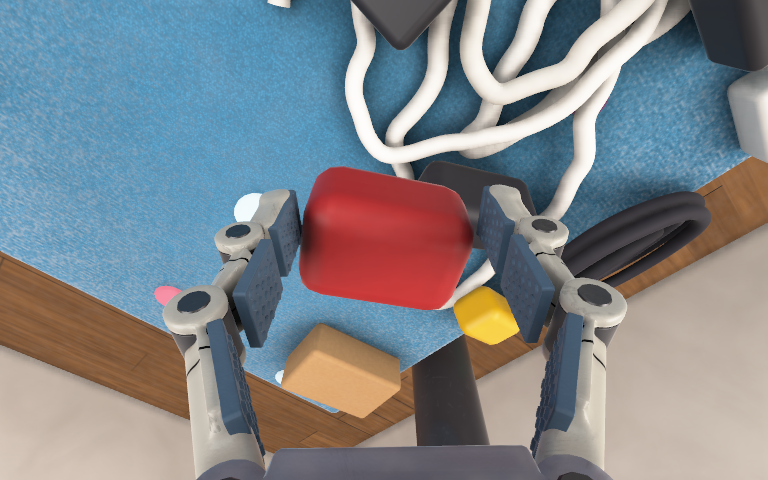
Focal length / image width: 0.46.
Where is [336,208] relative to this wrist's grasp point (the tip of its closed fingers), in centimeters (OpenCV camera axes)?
(-2.0, -0.7, -0.6)

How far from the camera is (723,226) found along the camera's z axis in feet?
4.263

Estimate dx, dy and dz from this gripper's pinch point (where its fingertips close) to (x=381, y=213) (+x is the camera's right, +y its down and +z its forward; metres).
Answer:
(-0.003, -0.006, -0.004)

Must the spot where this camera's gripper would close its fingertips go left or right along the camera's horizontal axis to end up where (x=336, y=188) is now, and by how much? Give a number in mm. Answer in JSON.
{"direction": "left", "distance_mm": 21}

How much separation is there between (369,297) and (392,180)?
0.051 metres

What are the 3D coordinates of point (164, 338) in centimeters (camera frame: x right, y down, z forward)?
(-98.4, 44.2, 164.3)

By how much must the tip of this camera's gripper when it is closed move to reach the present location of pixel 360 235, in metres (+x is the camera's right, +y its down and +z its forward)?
(-0.011, 0.003, -0.004)

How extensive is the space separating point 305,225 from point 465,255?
0.208 feet

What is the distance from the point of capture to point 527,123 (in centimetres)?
28.2

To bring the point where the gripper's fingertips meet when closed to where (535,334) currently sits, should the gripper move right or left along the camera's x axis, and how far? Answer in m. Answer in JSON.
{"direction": "right", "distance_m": 0.041}

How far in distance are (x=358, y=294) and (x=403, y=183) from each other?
0.051 m

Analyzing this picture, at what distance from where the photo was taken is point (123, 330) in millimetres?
1613

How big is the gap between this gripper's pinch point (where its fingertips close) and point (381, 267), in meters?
0.016

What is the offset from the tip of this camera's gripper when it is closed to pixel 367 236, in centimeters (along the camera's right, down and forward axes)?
(-0.8, 0.3, -0.4)

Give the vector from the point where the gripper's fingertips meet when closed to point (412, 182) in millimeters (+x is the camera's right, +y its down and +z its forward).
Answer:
(10, -21, 19)

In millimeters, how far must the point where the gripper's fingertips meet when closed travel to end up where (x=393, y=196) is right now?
14

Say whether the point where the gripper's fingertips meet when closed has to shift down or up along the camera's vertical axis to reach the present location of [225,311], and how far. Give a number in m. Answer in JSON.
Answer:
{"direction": "down", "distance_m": 0.022}

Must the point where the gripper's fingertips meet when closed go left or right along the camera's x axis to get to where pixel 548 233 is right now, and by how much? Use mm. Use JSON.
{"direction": "right", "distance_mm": 49}

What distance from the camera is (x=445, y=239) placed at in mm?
139

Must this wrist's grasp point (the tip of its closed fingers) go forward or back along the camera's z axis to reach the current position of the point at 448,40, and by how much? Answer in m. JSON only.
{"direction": "forward", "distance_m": 0.134}
